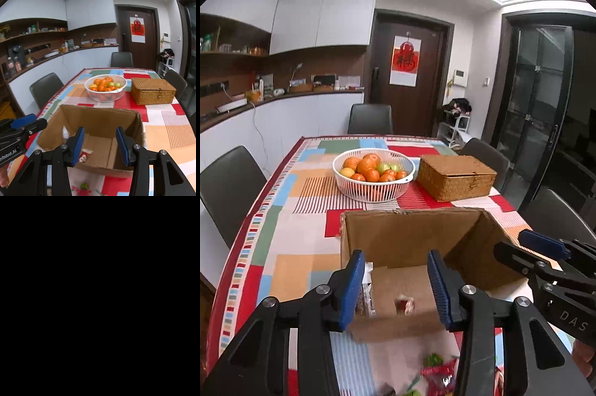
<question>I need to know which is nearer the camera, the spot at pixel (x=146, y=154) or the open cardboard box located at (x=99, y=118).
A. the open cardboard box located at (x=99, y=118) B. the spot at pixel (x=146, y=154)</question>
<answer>B</answer>
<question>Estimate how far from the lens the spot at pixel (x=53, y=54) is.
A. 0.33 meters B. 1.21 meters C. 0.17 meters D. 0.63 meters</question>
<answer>B</answer>
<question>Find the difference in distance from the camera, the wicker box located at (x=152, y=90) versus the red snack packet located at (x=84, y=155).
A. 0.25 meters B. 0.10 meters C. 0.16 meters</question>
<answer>C</answer>
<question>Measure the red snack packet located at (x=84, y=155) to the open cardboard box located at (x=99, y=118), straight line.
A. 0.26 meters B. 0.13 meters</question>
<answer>B</answer>
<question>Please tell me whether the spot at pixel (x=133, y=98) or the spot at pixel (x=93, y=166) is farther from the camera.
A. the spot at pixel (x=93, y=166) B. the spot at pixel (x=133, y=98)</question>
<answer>B</answer>
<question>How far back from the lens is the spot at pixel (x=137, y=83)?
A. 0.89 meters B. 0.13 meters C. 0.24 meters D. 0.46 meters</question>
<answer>D</answer>
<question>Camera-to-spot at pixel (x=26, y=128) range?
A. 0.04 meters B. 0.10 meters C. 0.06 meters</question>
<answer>B</answer>
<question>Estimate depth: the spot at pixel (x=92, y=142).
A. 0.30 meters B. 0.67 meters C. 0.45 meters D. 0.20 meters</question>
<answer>A</answer>
